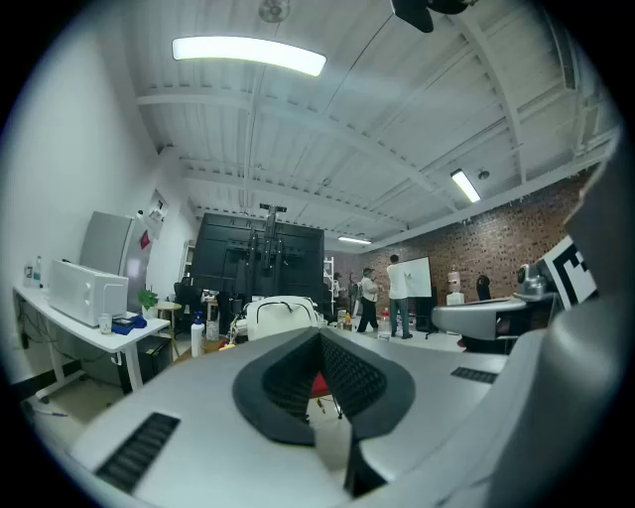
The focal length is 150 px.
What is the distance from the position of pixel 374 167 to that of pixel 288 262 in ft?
7.298

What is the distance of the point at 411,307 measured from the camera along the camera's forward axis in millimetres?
3475

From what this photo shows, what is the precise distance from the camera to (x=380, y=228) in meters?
4.856

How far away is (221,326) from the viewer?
1769 mm

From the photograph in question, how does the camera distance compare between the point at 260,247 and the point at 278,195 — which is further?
the point at 278,195

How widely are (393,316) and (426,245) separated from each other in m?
2.300

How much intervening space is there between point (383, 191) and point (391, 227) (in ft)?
6.770

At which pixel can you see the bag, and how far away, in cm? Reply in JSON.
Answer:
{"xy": [281, 312], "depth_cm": 64.2}

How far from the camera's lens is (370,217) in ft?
12.495

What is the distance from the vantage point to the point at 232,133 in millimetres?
1640

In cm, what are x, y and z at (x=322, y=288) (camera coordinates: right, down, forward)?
(5.7, 37.2, 145.7)

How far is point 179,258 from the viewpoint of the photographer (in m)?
2.627

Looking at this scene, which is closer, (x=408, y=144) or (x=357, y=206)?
(x=408, y=144)

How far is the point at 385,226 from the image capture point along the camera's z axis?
4.714 meters

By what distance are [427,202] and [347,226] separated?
2.458 metres

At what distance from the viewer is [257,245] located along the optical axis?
1.259 metres

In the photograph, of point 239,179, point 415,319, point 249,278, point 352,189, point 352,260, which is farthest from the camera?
point 352,260

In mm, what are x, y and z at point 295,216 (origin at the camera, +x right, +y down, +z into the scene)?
(-635, -981, 4245)
